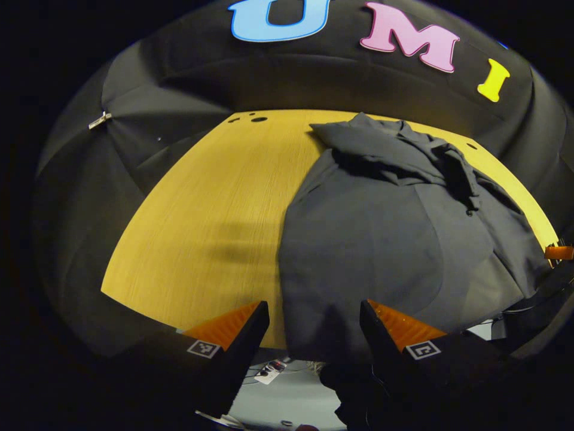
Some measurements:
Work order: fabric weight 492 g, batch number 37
From the camera's point of view, how much farther is the spot at pixel (x=360, y=162) than the shirt seen at (x=388, y=239)? A rough figure will do.
Answer: Around 90mm.
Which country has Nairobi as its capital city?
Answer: Kenya
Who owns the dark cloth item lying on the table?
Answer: The photo can't tell me who owns it.
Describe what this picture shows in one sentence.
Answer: A gripper with two orange-and-black fingers is over a yellowish wooden table with a dark grey piece of clothing on it, with black fabric and large colorful letters behind.
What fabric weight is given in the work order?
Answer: 492 g
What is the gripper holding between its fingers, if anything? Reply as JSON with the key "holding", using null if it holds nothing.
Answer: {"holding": null}
